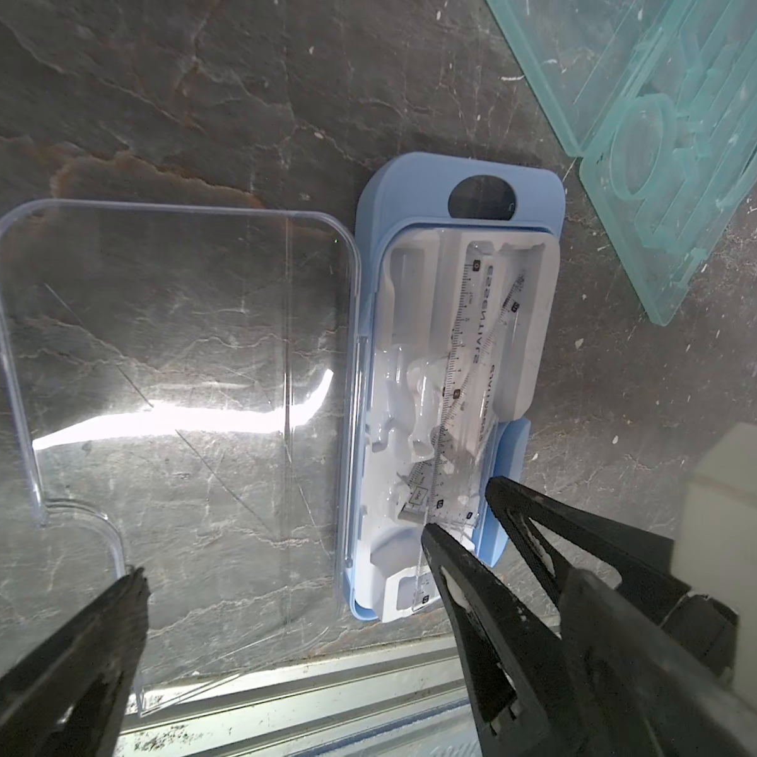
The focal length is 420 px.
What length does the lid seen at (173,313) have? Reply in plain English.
Around 0.173 m long.

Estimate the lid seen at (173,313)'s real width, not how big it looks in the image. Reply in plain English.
Around 0.114 m across.

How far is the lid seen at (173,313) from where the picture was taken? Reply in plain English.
The lid seen at (173,313) sits about 0.133 m away.

